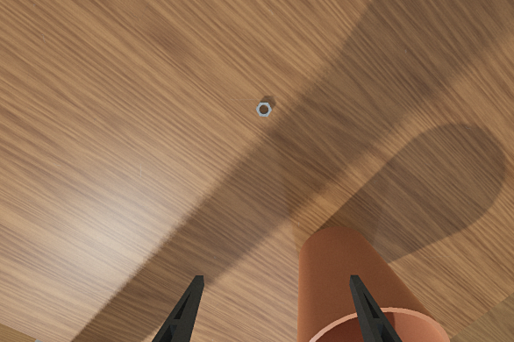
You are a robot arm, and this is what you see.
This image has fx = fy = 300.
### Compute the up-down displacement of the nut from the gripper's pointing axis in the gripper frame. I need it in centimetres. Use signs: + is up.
+4.8

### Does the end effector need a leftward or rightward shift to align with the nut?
left

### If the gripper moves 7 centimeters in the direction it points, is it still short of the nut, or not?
Yes.

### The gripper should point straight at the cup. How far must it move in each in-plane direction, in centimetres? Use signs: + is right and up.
(+3.3, -4.1)

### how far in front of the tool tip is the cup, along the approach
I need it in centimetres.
2.4

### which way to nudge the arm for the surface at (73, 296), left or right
left

